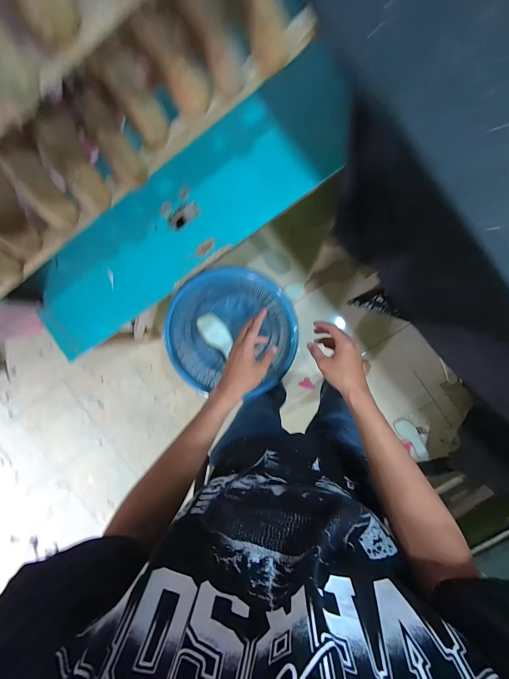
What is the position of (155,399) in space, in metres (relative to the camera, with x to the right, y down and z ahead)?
(-0.563, 0.341, 1.508)

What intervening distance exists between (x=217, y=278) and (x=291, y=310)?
276 millimetres

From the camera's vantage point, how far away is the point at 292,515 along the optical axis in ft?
0.975

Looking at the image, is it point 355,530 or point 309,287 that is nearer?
point 355,530

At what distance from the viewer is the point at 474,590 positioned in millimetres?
253

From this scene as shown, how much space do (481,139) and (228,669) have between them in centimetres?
67.1

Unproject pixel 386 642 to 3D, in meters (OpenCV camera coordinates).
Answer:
(0.096, 0.220, 0.188)

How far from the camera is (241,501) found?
32.0cm

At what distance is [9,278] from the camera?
0.533 m

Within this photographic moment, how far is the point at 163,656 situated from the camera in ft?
0.595

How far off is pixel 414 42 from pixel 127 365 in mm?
1541

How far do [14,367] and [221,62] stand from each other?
76.18 inches

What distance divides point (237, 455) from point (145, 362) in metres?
1.075

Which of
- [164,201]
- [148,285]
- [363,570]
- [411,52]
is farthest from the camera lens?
[148,285]

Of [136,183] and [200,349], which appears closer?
[136,183]

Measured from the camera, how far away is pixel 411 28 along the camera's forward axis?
0.389 m

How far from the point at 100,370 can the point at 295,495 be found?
151.8 cm

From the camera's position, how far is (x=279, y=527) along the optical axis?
0.280 m

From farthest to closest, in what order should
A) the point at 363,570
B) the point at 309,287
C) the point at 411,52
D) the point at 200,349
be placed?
the point at 309,287
the point at 200,349
the point at 411,52
the point at 363,570

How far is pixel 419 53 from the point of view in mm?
390

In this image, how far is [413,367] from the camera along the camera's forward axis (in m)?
1.343

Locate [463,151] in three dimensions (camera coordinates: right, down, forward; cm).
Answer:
(32.5, -29.3, 41.0)

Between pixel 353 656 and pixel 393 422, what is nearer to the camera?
pixel 353 656
